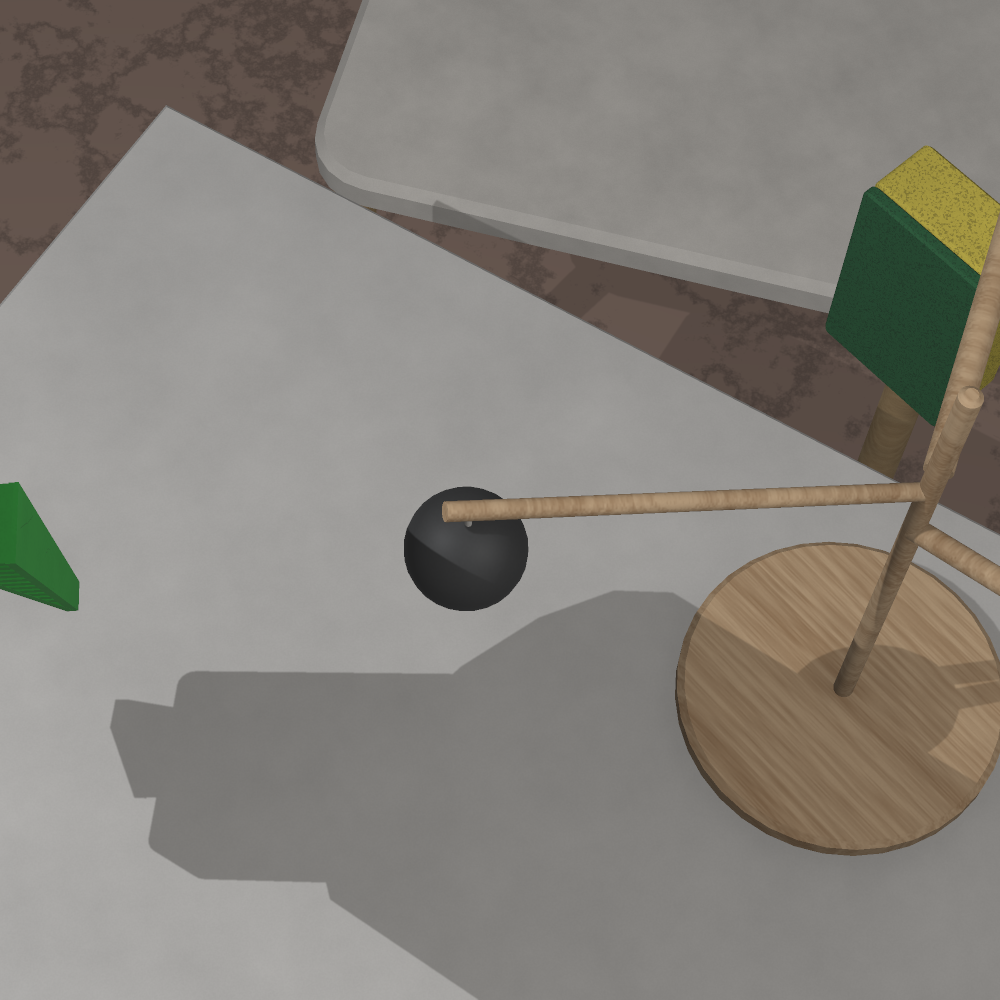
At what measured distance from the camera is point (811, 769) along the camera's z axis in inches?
36.52

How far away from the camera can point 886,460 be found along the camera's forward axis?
5.027 ft

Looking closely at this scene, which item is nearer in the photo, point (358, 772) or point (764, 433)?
point (358, 772)

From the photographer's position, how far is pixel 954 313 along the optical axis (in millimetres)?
873

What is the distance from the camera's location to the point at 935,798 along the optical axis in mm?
923

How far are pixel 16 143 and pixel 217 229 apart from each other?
0.96 meters

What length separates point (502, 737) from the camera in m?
0.94

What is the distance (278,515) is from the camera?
991 mm

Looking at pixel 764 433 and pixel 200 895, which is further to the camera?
pixel 764 433

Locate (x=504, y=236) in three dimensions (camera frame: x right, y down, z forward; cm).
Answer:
(0.3, -16.7, 139.9)

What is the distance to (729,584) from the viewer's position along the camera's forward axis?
3.170 feet

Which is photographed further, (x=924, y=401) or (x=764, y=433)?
(x=764, y=433)

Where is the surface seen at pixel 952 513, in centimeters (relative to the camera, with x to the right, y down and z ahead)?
(20.5, 0.6, 100.1)

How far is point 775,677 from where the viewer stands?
0.95 m

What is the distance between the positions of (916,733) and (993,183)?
57.1 centimetres

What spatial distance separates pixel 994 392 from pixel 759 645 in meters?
0.98

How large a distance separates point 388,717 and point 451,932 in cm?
9.8
